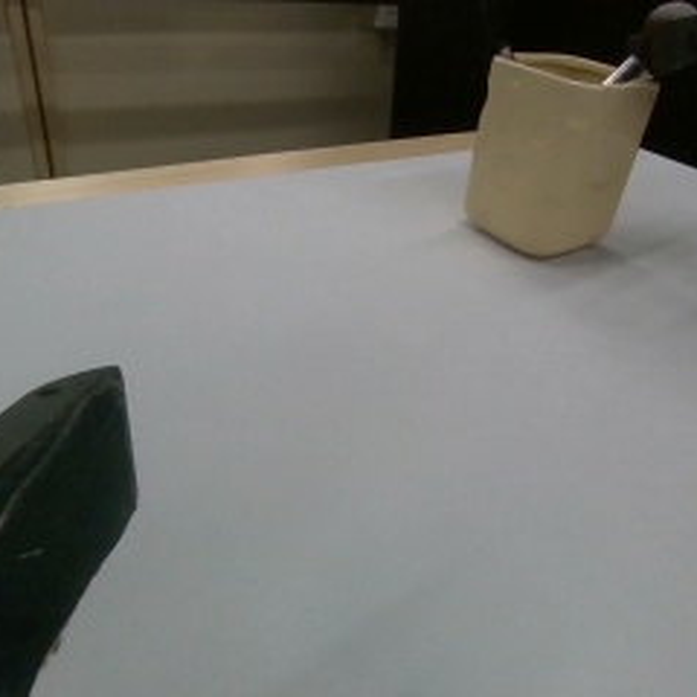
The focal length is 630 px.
How long is the cup at (561,123), as best you can tell? 13.6 cm.
Give the depth of the cup at (561,123) relative to the camera. 35.7 cm.
What's the actual width across the cup at (561,123)? 9.6 cm.
